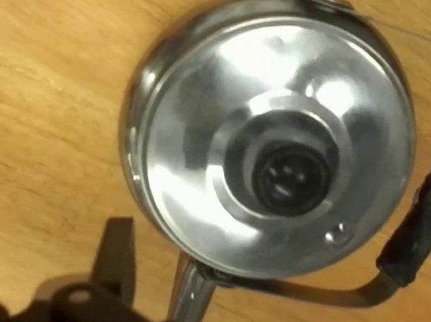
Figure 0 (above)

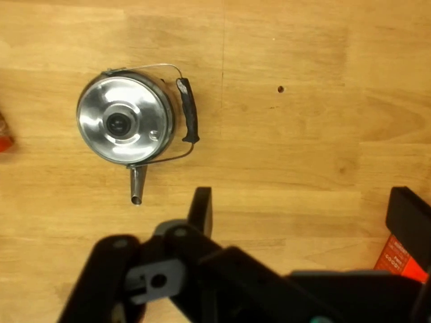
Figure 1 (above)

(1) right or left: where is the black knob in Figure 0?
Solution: Right
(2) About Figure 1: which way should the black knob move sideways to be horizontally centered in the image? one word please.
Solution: Right
